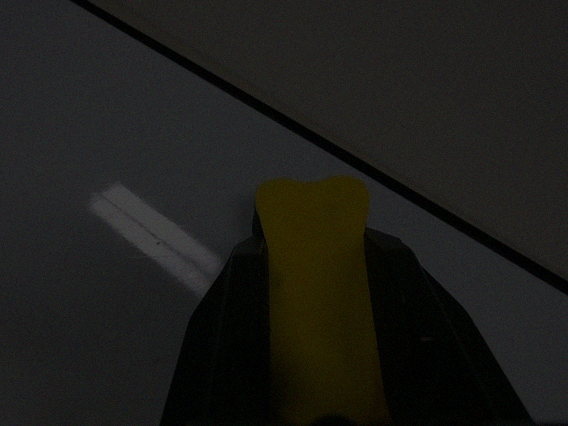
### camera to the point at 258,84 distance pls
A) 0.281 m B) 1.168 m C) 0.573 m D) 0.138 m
D)

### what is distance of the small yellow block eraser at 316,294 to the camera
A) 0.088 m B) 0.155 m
A)

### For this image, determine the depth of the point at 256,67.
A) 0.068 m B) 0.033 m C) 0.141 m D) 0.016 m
C)

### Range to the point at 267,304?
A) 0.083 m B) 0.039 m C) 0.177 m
A)

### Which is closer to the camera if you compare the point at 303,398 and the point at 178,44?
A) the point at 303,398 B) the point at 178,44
A)

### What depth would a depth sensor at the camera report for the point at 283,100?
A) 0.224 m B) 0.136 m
B)

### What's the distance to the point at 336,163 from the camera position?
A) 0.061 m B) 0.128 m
B)

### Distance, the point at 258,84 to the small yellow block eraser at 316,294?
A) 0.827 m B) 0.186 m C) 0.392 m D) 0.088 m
D)

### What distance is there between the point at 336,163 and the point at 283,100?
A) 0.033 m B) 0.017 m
A)

